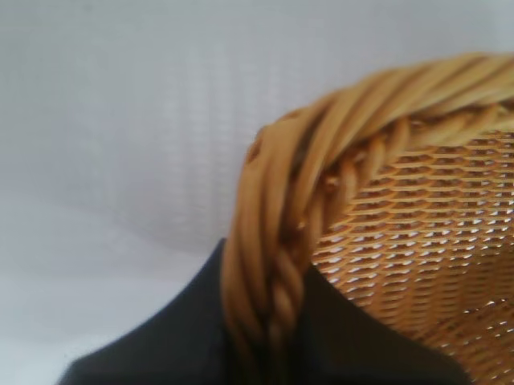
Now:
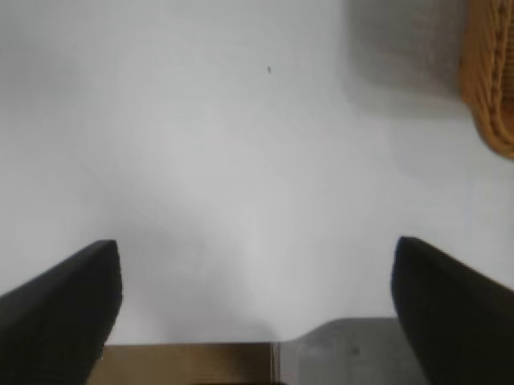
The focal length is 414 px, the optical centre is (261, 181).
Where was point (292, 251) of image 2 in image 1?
out of view
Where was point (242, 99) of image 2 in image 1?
out of view
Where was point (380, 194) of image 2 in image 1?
out of view
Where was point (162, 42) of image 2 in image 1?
out of view
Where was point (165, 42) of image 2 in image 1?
out of view
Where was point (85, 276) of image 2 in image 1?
on the gripper
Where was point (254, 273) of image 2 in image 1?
out of view
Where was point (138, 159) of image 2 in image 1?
out of view
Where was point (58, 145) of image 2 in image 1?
out of view
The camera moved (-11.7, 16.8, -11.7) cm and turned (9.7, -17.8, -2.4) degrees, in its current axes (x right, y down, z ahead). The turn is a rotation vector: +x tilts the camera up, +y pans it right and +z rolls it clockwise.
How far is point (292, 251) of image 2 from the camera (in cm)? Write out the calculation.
Same point in image 1: out of view, so can't triangulate
Depth by eye ≈ 36.1 cm
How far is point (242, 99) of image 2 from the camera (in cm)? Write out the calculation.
Same point in image 1: out of view, so can't triangulate
Depth by eye ≈ 33.4 cm
